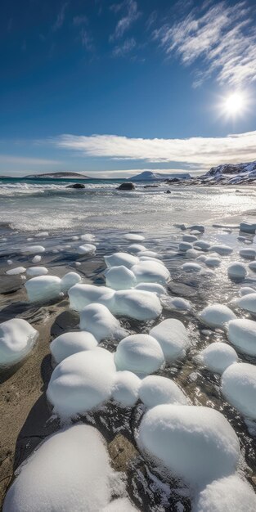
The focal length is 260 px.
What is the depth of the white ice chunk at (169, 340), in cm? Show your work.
Opposite edges: (161, 321), (184, 357)
Actual size ≈ 29.1 cm
Size in pixels = √((184 − 161)² + (357 − 321)²) = 43 px
Distance = focal length × actual size ÷ size in pixels = 260 × 29.1 ÷ 43 = 176.0 cm
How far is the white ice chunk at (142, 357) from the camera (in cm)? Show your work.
Opposite edges: (114, 356), (164, 356)
Actual size ≈ 30.1 cm
Size in pixels = 164 − 114 = 50 px
Distance = focal length × actual size ÷ size in pixels = 260 × 30.1 ÷ 50 = 156.5 cm
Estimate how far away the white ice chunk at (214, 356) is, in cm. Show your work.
Opposite edges: (204, 367), (231, 346)
Actual size ≈ 21.6 cm
Size in pixels = √((231 − 204)² + (367 − 346)²) = 34 px
Distance = focal length × actual size ÷ size in pixels = 260 × 21.6 ÷ 34 = 165.2 cm
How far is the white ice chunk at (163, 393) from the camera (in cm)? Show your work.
Opposite edges: (138, 397), (183, 392)
Actual size ≈ 23.2 cm
Size in pixels = √((183 − 138)² + (397 − 392)²) = 45 px
Distance = focal length × actual size ÷ size in pixels = 260 × 23.2 ÷ 45 = 134.0 cm
